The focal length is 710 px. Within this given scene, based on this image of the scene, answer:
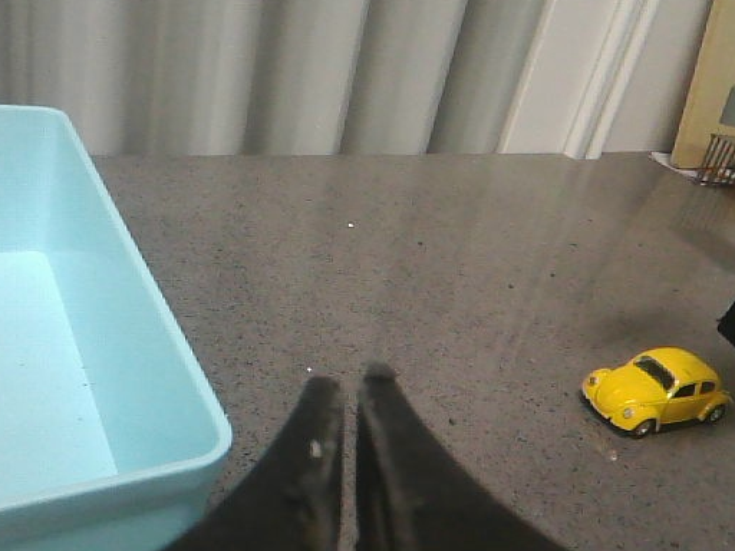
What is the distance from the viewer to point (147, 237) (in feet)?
1.736

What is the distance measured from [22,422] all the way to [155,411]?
0.335 feet

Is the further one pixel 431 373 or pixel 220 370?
pixel 431 373

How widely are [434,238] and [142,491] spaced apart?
47.6 centimetres

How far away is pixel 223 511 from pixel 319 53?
2.307 ft

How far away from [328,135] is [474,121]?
0.220m

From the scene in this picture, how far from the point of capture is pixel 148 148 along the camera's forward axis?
0.688 m

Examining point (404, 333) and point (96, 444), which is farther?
point (404, 333)

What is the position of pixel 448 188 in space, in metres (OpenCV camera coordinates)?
(0.089, -0.096, 0.779)

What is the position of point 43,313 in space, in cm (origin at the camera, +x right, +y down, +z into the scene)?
(-18.6, 2.2, 40.5)

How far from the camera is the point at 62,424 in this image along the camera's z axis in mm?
341

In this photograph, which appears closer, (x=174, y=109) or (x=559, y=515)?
(x=559, y=515)

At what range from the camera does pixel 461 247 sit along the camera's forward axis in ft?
2.146

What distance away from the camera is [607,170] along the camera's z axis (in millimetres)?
983

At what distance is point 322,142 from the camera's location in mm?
771

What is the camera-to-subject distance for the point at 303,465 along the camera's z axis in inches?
3.22

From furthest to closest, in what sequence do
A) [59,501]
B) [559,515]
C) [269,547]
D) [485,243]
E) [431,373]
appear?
1. [485,243]
2. [431,373]
3. [559,515]
4. [59,501]
5. [269,547]

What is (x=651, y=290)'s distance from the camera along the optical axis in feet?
2.207

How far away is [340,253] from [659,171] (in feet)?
2.122

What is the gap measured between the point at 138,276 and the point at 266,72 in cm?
46.0

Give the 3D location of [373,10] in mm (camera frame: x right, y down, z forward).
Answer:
(6, -271, 721)

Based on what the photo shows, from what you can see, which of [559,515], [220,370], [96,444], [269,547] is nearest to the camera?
[269,547]

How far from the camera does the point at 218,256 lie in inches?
21.01
